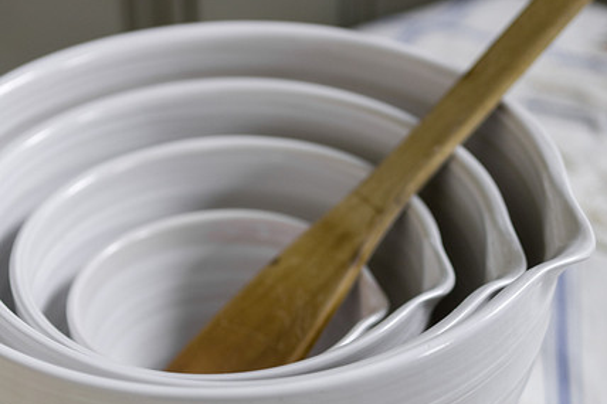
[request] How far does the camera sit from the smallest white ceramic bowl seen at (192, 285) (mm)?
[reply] Its depth is about 779 mm.
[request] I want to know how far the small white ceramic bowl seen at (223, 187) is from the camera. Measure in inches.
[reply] I'd say 30.8 in.
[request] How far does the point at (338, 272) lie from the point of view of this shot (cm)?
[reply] It's roughly 70.0 cm from the lens.
